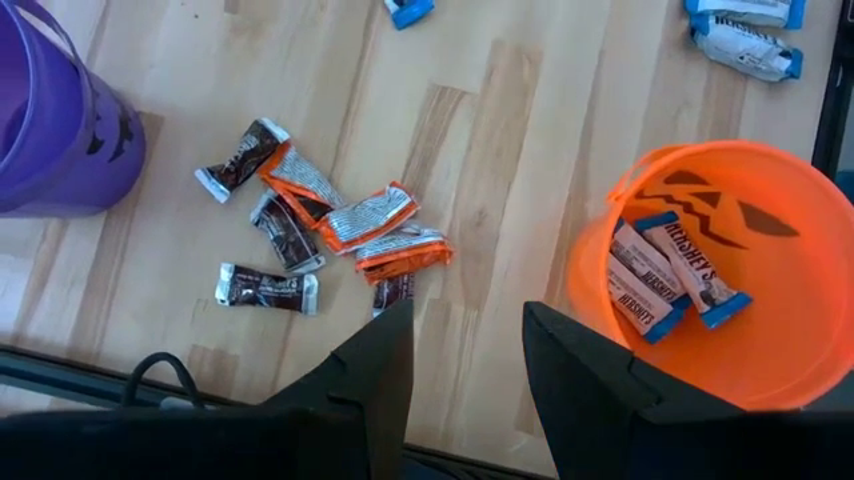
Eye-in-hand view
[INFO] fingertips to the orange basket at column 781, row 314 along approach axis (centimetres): 14.5
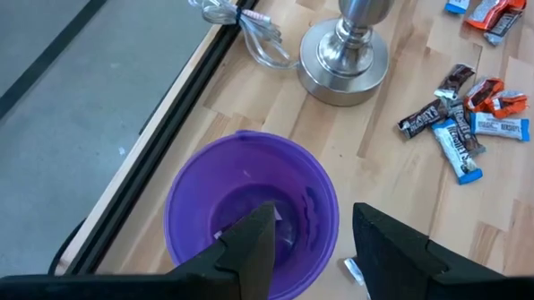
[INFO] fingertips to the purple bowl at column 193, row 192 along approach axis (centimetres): 15.6
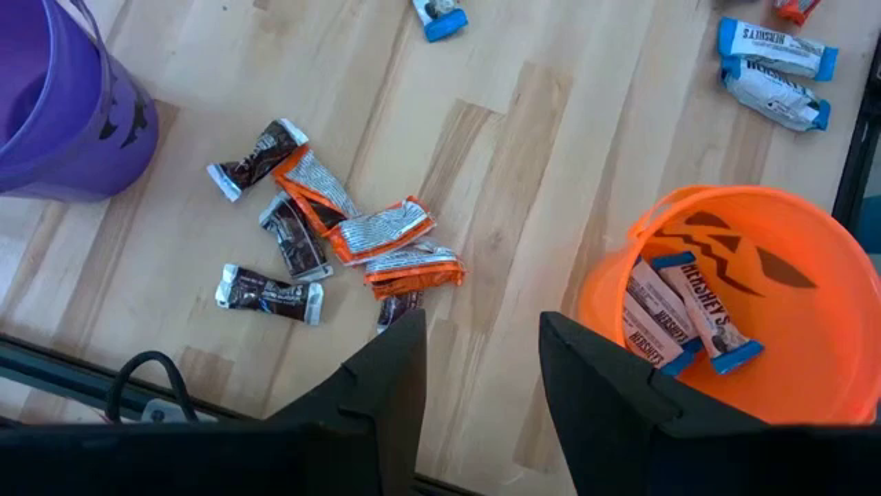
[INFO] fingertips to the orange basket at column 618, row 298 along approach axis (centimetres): 11.1
